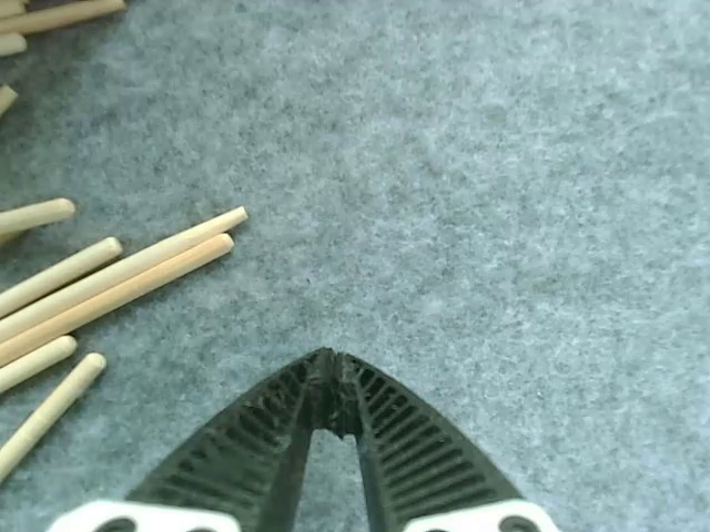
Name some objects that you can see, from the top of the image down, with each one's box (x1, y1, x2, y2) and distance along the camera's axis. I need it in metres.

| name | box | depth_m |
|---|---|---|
| wooden stick | [0, 33, 28, 57] | 0.149 |
| wooden stick | [0, 85, 18, 117] | 0.148 |
| wooden stick | [0, 198, 75, 234] | 0.133 |
| wooden stick | [0, 207, 248, 342] | 0.136 |
| wooden stick | [0, 234, 234, 367] | 0.138 |
| wooden stick | [0, 237, 122, 317] | 0.138 |
| wooden stick | [0, 336, 77, 395] | 0.134 |
| wooden stick | [0, 354, 106, 483] | 0.135 |

